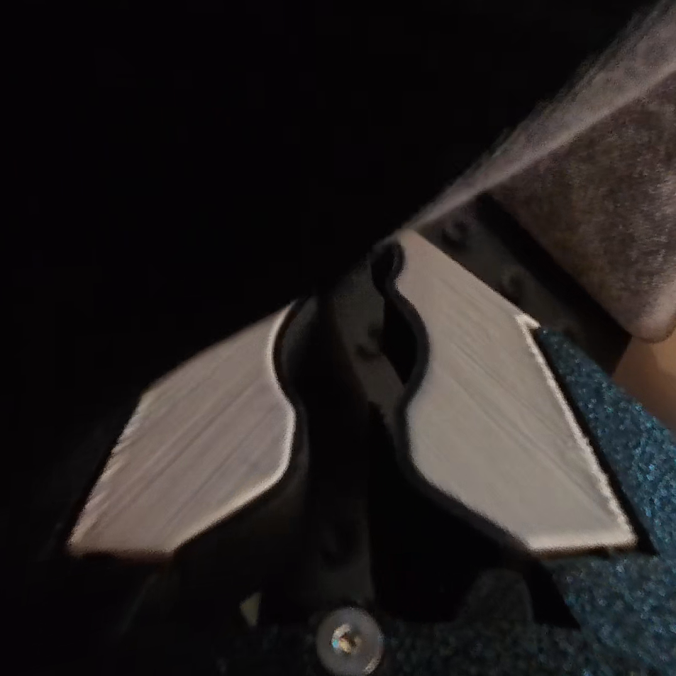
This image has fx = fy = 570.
Along the viewing direction, how far away is pixel x=162, y=268?
A. 345 mm
B. 37 mm
C. 78 mm
D. 164 mm
Answer: C
does pixel x=518, y=532 exceed 110 mm in distance from the camera
A. Yes
B. No
Answer: B
Of pixel x=17, y=128 and pixel x=140, y=625, which has the smaller depth?
A. pixel x=17, y=128
B. pixel x=140, y=625
Answer: A
depth check: pixel x=376, y=63 vs pixel x=666, y=147, which is farther
A. pixel x=376, y=63
B. pixel x=666, y=147
Answer: B
Length of the straight line joining pixel x=140, y=625 and pixel x=518, y=532?
A. 73 mm
B. 41 mm
Answer: B
Please report the distance between the lens and pixel x=145, y=182.
A. 30 mm
B. 70 mm
C. 46 mm
D. 108 mm
Answer: C
